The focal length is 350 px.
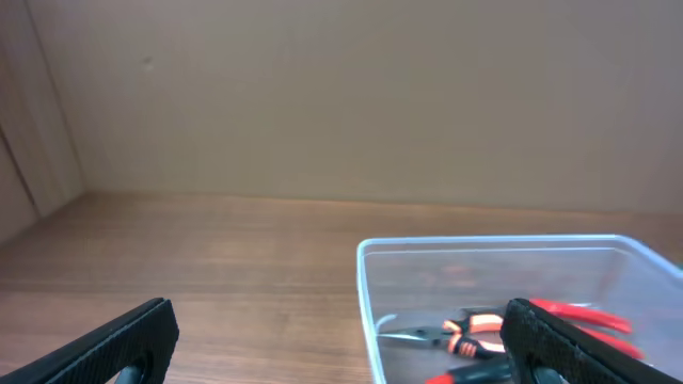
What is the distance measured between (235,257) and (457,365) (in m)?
0.32

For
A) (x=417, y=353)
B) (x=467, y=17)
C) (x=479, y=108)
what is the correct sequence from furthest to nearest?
(x=479, y=108) > (x=467, y=17) > (x=417, y=353)

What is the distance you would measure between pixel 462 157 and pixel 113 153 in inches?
25.79

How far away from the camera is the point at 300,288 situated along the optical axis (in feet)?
1.46

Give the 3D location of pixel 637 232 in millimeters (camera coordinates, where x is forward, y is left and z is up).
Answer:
(572, -491, -65)

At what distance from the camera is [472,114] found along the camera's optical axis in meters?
0.57

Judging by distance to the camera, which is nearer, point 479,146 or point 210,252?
point 210,252

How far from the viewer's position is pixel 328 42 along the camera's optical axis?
1.780 ft

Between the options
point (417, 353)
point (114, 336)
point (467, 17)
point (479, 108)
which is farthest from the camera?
point (479, 108)

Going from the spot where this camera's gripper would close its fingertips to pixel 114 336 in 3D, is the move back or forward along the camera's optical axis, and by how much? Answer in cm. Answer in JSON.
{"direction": "back", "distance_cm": 2.4}

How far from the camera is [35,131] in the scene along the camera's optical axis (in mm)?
592

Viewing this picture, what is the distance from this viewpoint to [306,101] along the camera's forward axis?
58.8 cm

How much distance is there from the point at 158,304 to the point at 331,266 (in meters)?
0.41

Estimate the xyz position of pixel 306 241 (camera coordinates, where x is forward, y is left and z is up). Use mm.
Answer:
(537, 56, -75)

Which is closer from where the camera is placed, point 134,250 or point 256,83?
point 134,250

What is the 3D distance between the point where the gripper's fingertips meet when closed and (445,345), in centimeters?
32.5

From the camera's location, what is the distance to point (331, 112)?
0.59 metres

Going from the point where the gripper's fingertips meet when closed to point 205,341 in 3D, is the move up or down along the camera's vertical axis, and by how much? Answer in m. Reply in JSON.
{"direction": "down", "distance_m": 0.127}

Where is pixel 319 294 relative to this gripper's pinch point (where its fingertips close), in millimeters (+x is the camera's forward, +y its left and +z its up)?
(341, 29, -95)

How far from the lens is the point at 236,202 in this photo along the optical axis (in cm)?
64.5

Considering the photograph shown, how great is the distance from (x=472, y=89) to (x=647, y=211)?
412mm

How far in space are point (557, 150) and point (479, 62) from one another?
21.1 cm

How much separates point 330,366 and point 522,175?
1.559 feet

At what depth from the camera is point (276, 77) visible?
1.881 ft

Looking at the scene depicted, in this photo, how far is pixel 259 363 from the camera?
0.35m

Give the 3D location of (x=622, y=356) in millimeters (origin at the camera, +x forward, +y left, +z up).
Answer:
(63, -51, -30)
